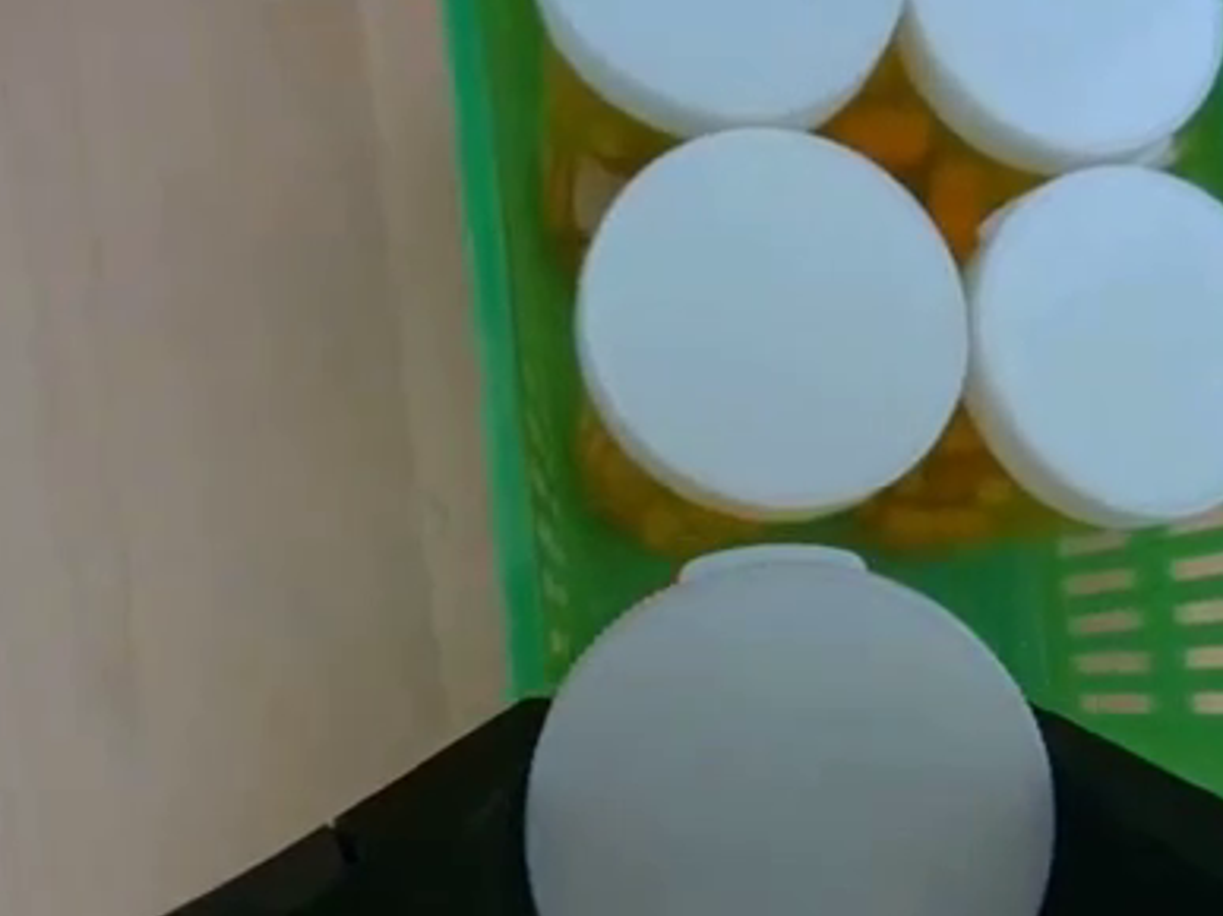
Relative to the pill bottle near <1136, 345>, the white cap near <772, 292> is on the left in the image.
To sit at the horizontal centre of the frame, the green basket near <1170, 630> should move left.
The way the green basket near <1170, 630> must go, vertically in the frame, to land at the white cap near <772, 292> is up.
